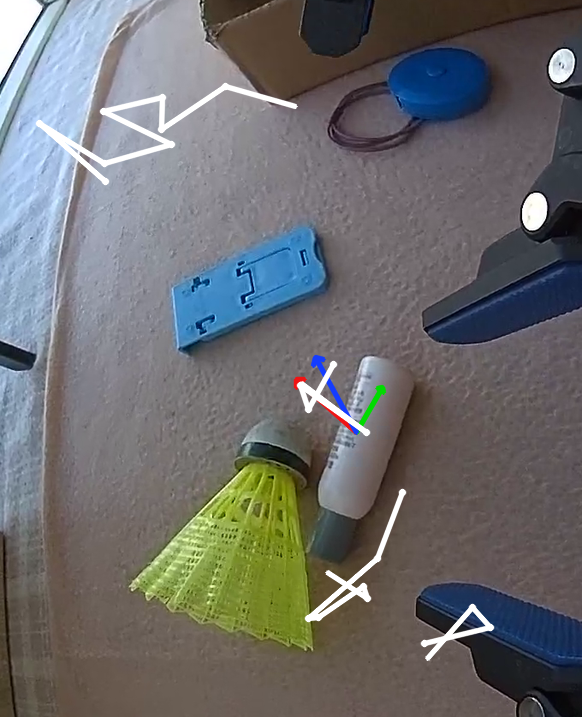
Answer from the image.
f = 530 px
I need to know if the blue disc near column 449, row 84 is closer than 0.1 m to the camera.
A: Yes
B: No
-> B
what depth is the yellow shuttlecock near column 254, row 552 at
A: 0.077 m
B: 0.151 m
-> B
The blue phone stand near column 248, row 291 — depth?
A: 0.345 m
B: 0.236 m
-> B
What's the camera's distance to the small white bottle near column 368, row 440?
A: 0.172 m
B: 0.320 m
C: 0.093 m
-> A
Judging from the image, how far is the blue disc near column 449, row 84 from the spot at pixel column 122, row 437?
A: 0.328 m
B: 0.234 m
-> B
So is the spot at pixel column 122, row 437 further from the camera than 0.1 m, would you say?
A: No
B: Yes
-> B
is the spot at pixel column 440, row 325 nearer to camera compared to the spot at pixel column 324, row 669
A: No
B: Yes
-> B
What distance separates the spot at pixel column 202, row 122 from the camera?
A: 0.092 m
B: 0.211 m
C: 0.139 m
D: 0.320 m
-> D
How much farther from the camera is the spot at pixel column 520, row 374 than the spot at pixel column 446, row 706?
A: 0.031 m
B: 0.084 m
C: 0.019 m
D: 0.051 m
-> A
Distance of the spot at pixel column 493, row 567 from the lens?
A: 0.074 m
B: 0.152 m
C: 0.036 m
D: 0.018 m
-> B
